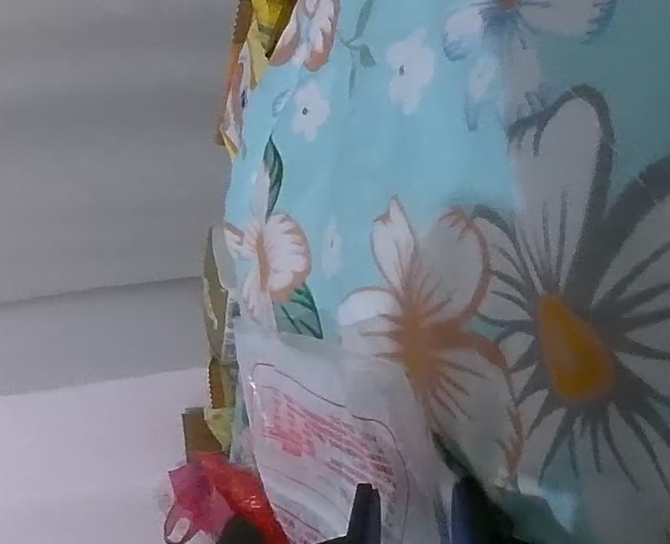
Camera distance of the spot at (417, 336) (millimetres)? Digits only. 110
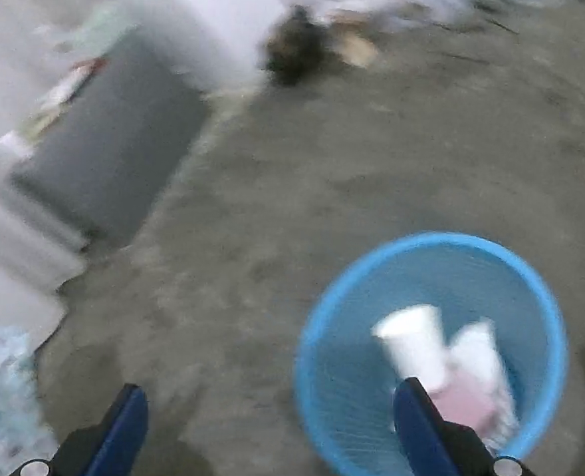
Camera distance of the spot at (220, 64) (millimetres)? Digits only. 1268
